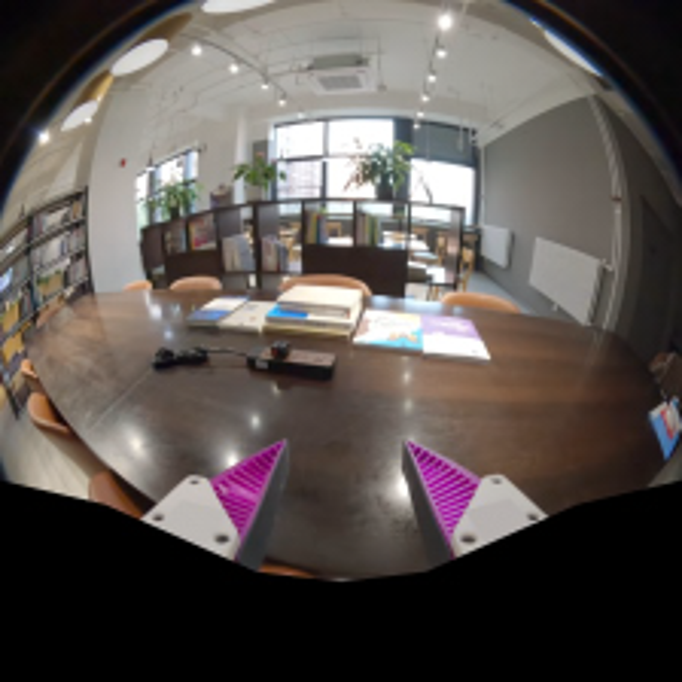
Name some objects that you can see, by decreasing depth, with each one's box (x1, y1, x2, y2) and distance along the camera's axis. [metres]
1. white radiator: [481, 225, 512, 268]; 4.399 m
2. green potted plant: [146, 180, 201, 219]; 1.928 m
3. green potted plant: [234, 152, 286, 198]; 1.903 m
4. green potted plant: [344, 140, 414, 201]; 1.635 m
5. orange chair: [170, 277, 222, 292]; 1.347 m
6. orange chair: [280, 274, 371, 298]; 1.206 m
7. orange chair: [441, 292, 521, 314]; 1.114 m
8. thick white book: [219, 301, 274, 332]; 0.864 m
9. thick white book: [265, 304, 362, 332]; 0.790 m
10. thick white book: [277, 286, 362, 320]; 0.784 m
11. thick white book: [423, 317, 490, 362]; 0.741 m
12. black power strip: [247, 347, 335, 381]; 0.592 m

